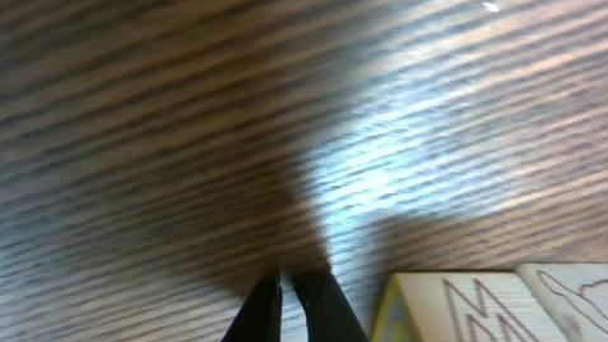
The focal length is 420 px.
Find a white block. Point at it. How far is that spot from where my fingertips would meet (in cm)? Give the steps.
Where the fingertips would meet: at (283, 295), depth ≈ 9.5 cm
White block: at (466, 327), depth ≈ 8.3 cm
Forward = object depth − fingertip depth = 8.3 − 9.5 = -1.2 cm
Right of the fingertips ≈ 3.7 cm
Down from the fingertips ≈ 0.2 cm
Straight-line distance = √(forward² + right² + down²) = √((-1.2)² + 3.7² + 0.2²) = 3.9 cm
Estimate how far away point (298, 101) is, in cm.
7.3
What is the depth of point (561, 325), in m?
0.085
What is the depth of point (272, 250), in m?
0.090
